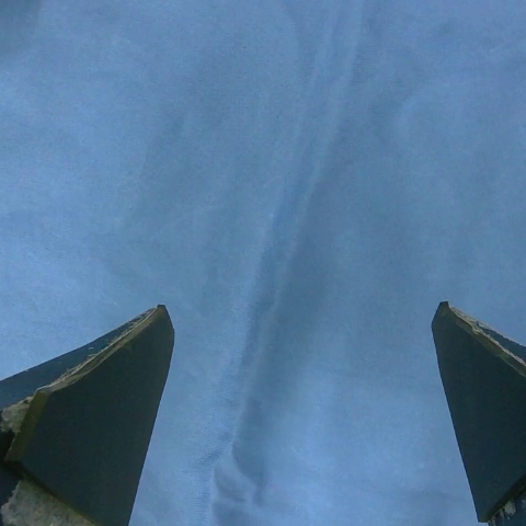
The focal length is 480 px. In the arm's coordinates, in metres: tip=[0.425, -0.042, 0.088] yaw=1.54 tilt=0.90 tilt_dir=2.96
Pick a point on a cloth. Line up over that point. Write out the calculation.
Cloth: at (294, 169)
Where the gripper would land: (274, 300)
Gap right in the picture ~ 0.010 m
Gap up in the picture ~ 0.062 m
Picture right, in the arm's axes = (cos(yaw), sin(yaw)) = (cos(1.54), sin(1.54)) = (0.031, 1.000)
Picture up, in the arm's axes = (-sin(yaw), cos(yaw)) = (-1.000, 0.031)
Move = gap right * picture right + gap up * picture up = 0.010 * (0.031, 1.000) + 0.062 * (-1.000, 0.031) = (-0.062, 0.012) m
New position = tip + move = (0.425, -0.042) + (-0.062, 0.012) = (0.363, -0.030) m
Distance to move = sqrt((-0.062)**2 + 0.012**2) = 0.063 m
Lined up before moving (within 0.02 m)? 0.063 >= 0.02, so no
